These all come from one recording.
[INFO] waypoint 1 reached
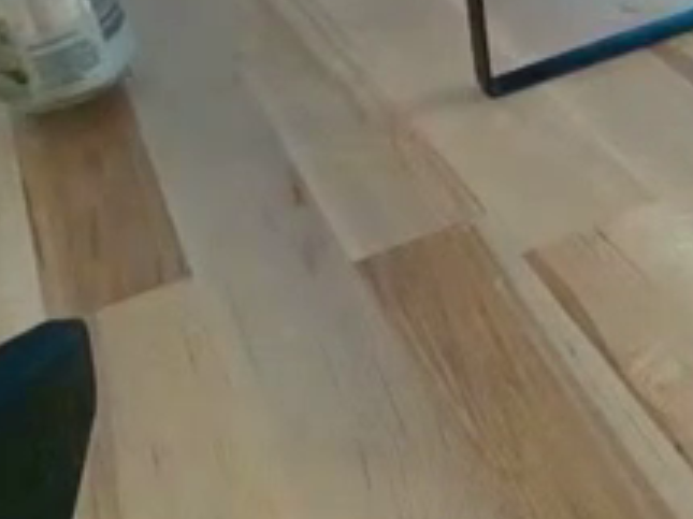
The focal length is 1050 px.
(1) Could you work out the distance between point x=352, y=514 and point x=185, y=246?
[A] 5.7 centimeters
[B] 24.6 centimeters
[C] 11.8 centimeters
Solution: C
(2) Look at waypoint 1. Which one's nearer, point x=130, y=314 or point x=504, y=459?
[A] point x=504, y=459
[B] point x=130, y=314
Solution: A
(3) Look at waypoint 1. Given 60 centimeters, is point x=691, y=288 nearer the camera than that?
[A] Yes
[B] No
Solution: A
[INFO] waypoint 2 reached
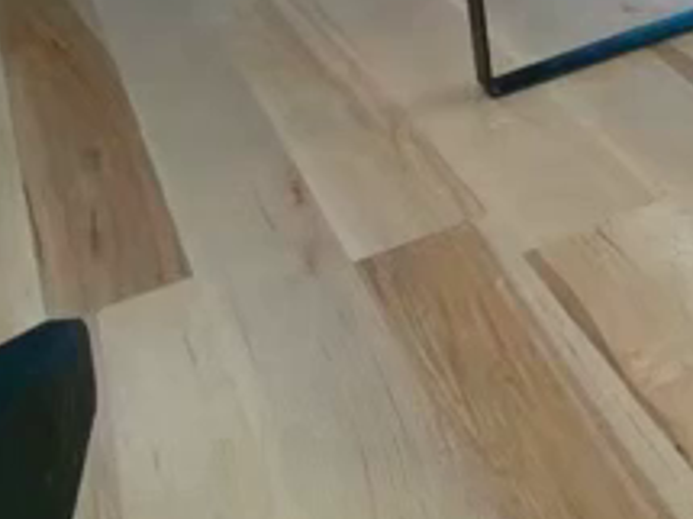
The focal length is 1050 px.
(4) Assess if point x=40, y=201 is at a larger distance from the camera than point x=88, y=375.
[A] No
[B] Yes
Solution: B
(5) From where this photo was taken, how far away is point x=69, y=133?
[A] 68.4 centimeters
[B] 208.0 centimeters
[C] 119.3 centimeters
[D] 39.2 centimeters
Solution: D
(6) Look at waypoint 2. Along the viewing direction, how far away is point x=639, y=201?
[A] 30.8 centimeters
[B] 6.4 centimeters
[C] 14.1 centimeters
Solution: A
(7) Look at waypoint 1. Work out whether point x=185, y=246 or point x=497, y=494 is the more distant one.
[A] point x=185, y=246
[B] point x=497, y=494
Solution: A
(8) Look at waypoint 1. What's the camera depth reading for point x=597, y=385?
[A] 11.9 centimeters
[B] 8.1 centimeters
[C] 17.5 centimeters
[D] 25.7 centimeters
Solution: D
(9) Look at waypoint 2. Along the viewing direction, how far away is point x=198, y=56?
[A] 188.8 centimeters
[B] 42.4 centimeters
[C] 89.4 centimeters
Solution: B
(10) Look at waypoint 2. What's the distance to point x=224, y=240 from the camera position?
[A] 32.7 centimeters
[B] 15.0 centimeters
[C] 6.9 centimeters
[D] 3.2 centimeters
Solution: A
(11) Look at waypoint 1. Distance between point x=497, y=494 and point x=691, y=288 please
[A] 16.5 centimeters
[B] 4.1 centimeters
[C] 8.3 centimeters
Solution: C
